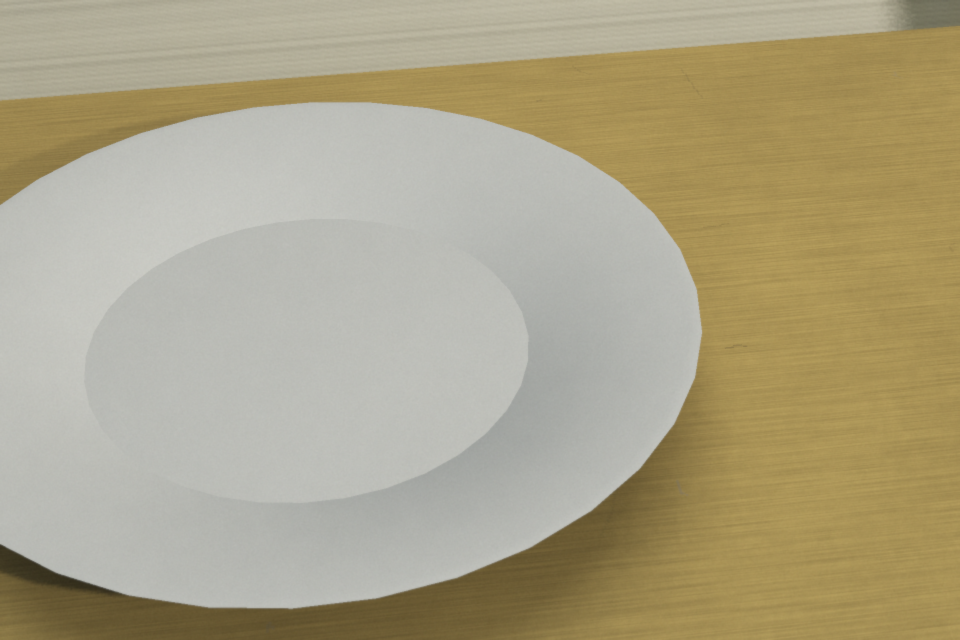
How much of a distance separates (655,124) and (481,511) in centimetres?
18.6

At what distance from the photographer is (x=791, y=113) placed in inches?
19.88

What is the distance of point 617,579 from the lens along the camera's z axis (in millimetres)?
356

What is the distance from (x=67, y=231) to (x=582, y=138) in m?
0.16

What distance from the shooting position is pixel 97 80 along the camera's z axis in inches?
26.50

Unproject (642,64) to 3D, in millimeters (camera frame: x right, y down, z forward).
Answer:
(53, -83, 530)

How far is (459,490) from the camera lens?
0.36m

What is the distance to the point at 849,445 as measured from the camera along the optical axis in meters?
0.39

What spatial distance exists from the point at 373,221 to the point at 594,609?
0.489ft

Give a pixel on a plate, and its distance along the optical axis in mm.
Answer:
(326, 353), 411 mm

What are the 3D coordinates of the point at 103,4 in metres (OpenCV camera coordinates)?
(-0.150, -0.126, 0.652)

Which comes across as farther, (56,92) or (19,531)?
(56,92)

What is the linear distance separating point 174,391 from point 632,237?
125 mm

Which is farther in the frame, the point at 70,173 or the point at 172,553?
the point at 70,173

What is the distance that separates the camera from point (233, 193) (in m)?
0.46

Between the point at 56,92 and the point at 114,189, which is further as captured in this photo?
the point at 56,92

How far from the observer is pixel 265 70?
0.68 m

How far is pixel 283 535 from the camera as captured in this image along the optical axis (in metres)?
0.35
